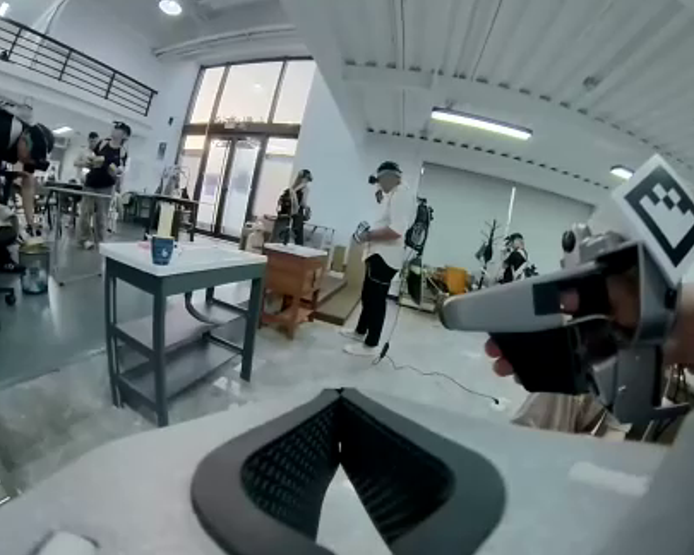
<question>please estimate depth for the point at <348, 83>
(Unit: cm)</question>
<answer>253.3 cm</answer>
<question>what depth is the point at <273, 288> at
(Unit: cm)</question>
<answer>220.6 cm</answer>
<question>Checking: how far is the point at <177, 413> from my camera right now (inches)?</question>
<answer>43.1 in</answer>
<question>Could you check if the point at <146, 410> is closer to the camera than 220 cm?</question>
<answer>Yes</answer>
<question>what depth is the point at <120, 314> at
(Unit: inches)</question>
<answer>59.1 in</answer>
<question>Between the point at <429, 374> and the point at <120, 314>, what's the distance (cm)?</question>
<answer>245.0 cm</answer>
